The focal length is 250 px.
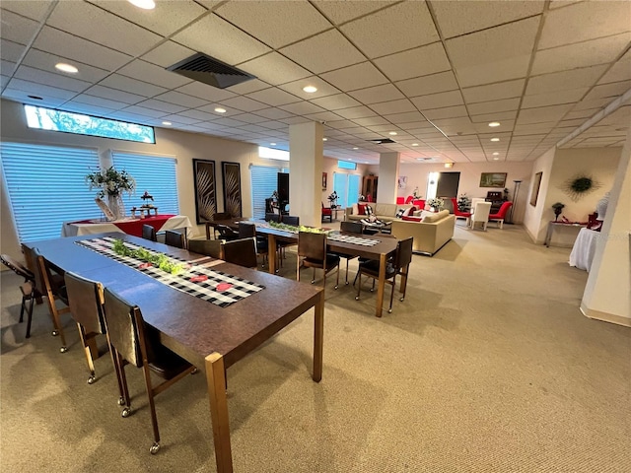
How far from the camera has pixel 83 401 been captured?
63.8 inches

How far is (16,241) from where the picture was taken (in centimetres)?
387

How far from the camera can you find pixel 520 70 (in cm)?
227

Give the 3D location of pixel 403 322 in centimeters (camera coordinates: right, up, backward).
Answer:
(93, -91, -263)

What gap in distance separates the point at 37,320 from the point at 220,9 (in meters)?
3.30

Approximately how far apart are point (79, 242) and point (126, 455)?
96.2 inches

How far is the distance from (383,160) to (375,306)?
652 cm

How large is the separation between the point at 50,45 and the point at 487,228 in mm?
10758

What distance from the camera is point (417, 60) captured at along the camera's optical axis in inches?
85.5

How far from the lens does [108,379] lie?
1.80 meters

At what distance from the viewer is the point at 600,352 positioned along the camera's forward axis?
7.24ft

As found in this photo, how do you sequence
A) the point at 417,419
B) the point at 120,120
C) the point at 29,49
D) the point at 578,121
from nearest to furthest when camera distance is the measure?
the point at 417,419
the point at 29,49
the point at 578,121
the point at 120,120

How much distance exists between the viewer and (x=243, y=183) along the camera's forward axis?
7.15m

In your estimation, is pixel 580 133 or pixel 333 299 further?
pixel 580 133

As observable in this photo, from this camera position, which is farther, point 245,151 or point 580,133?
point 245,151

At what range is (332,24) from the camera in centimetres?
173

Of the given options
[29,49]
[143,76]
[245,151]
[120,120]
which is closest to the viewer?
[29,49]

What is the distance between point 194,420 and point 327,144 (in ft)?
21.5

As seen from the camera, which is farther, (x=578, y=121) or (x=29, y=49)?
(x=578, y=121)

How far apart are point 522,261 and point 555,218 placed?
225 centimetres

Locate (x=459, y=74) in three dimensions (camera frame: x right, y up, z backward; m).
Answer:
(1.39, 1.56, -2.40)

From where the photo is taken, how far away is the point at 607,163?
17.5ft

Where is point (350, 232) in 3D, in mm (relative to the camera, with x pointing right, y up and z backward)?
(522, 66, -3729)
